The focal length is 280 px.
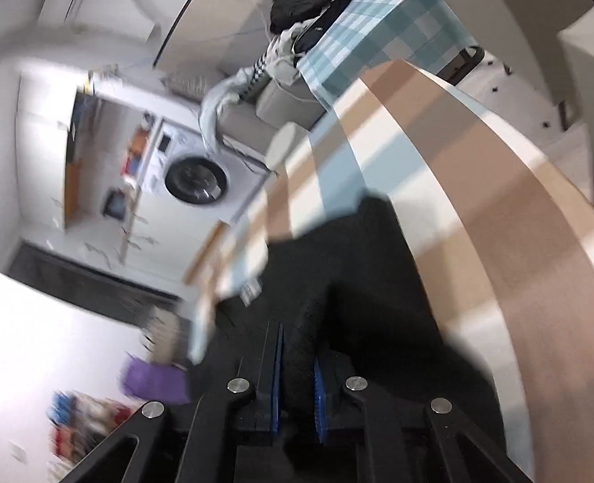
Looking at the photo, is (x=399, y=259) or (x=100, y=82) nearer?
(x=399, y=259)

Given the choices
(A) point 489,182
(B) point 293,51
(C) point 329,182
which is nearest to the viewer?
(A) point 489,182

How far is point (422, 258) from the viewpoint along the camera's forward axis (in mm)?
189

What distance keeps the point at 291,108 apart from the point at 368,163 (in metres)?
1.581

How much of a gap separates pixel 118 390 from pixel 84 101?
2544mm

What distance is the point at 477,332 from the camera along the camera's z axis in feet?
0.435

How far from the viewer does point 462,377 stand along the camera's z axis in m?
0.121

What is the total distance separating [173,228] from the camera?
277.6 cm

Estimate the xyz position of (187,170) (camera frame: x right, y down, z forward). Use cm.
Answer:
(-94.1, -63.2, 220.5)

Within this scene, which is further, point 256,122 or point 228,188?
point 228,188

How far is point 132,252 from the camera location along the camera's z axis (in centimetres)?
300.3

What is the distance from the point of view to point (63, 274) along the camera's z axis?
2.661 meters

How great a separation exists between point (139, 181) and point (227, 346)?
7.728 ft

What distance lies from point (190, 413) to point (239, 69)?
8.598ft

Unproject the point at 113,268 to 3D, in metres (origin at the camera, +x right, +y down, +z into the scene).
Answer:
(-2.463, 0.322, 3.078)

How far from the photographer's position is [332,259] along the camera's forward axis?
0.853ft

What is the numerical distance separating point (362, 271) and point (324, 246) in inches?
3.19

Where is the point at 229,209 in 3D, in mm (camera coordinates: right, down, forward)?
(-639, -309, 2555)

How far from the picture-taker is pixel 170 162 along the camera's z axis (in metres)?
2.063

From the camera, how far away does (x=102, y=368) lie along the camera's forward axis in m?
1.506

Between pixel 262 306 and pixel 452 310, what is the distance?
24.5cm

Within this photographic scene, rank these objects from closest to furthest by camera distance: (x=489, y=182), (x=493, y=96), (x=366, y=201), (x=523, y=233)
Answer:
1. (x=523, y=233)
2. (x=489, y=182)
3. (x=366, y=201)
4. (x=493, y=96)
